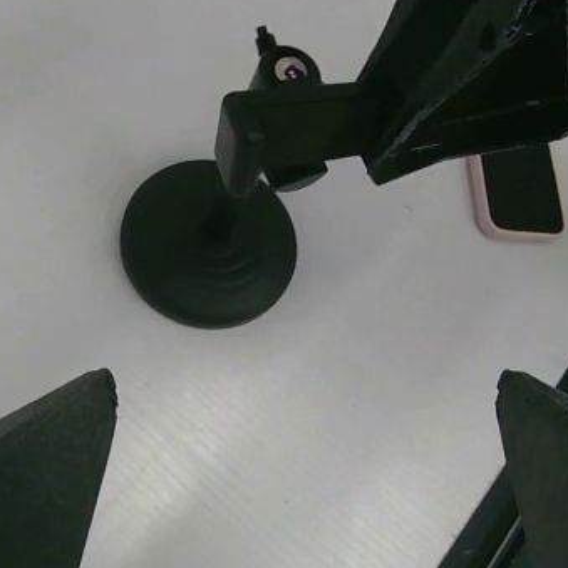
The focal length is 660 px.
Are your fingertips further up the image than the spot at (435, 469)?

Yes.

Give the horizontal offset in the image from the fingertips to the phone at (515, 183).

Right by 15.8 centimeters.

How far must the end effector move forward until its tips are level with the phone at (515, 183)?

31.7 centimeters.

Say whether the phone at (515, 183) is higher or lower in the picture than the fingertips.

Higher.

